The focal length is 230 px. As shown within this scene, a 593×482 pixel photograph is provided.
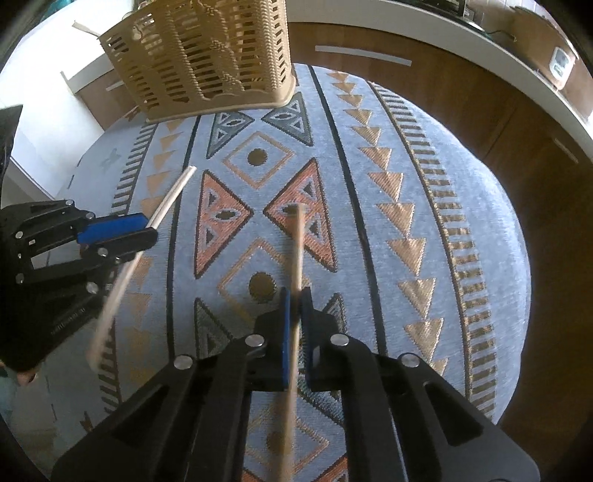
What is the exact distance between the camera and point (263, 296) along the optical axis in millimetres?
132

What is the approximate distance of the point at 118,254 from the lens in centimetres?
11.4

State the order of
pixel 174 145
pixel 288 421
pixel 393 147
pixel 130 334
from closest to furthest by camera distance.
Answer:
pixel 288 421 < pixel 130 334 < pixel 393 147 < pixel 174 145

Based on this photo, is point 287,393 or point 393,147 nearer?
point 287,393

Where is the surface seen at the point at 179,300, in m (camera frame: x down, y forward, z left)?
(0.039, 0.133, 0.076)

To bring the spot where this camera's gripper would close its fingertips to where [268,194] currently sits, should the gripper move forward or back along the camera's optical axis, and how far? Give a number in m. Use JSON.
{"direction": "forward", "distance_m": 0.028}

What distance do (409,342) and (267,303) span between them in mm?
89

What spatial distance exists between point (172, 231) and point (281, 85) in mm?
161

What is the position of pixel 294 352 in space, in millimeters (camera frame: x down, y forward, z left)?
(62, 118, 1)

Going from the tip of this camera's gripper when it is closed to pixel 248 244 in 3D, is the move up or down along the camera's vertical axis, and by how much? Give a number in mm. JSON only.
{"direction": "up", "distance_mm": 35}

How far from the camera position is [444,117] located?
0.298 metres

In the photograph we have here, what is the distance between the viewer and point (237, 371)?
6.3 centimetres

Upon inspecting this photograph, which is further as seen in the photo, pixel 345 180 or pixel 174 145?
pixel 174 145

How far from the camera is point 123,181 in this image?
0.181 m

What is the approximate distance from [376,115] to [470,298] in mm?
177

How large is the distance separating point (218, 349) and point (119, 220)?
0.374 feet

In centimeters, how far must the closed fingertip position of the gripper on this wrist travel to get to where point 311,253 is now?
3.2

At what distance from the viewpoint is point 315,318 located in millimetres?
91

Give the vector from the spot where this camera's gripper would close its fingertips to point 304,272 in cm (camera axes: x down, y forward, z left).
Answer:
(-1.8, 0.6, -0.4)

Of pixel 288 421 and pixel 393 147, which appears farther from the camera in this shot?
pixel 393 147

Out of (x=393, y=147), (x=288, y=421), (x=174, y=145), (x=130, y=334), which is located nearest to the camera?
(x=288, y=421)

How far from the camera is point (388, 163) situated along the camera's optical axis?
16.1cm

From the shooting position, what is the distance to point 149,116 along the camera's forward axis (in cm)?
20.7

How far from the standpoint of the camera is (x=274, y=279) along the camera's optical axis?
0.443 feet

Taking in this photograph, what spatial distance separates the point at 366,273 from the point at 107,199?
25.1 centimetres

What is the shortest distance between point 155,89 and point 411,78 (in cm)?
35.3

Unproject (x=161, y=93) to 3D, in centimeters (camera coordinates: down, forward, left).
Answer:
(-15.8, 17.4, 14.4)
